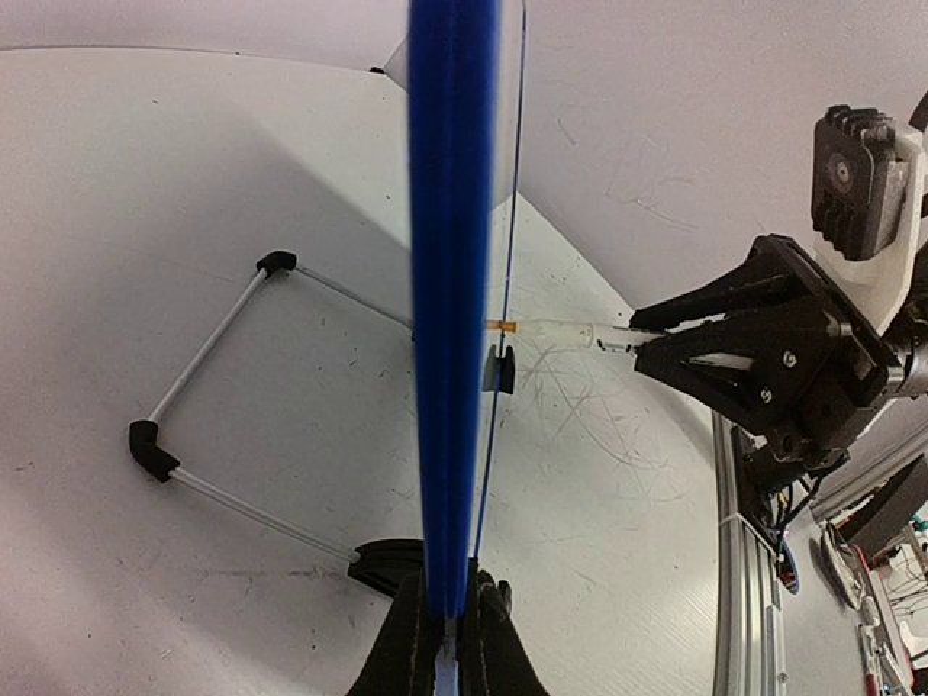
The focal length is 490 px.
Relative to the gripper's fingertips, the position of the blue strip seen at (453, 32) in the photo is higher.
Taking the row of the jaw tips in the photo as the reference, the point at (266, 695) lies below it.
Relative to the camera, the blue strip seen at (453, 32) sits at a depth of 2.9 centimetres.
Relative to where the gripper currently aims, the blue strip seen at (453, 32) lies 0.0 centimetres left and 9.3 centimetres up.
